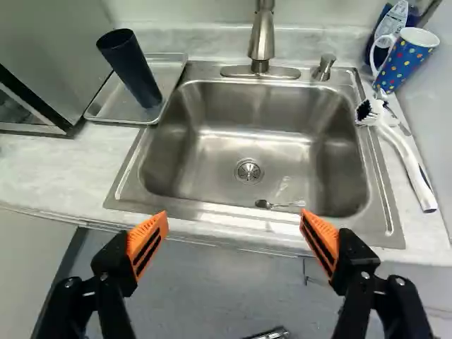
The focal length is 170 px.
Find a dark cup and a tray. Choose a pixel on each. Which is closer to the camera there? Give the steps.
Dark cup: at (120, 47), depth ≈ 35.2 cm
Tray: at (114, 105), depth ≈ 52.1 cm
Depths: 35.2 < 52.1
Closer: dark cup
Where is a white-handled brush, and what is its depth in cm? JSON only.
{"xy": [371, 111], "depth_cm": 39.1}
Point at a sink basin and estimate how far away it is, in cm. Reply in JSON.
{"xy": [234, 143], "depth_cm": 68.7}
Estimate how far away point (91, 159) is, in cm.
43.3
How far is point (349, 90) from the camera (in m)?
0.498
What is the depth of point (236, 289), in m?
1.017
